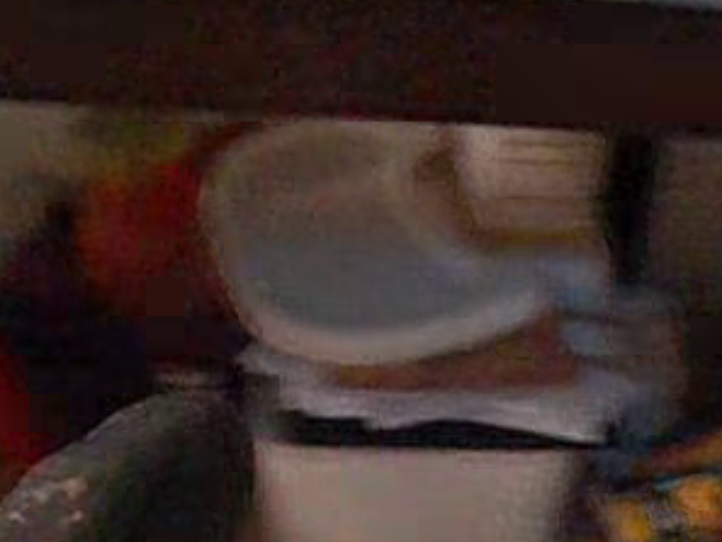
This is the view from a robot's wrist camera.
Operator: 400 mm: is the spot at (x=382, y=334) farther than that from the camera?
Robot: yes
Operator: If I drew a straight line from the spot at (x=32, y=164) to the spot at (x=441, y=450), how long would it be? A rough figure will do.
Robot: 479 mm
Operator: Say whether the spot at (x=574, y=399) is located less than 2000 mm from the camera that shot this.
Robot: yes
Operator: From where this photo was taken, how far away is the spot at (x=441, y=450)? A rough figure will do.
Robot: 887 mm
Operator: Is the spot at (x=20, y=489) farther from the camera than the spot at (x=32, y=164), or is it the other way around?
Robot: the spot at (x=32, y=164)
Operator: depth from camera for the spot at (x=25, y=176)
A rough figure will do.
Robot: 1022 mm
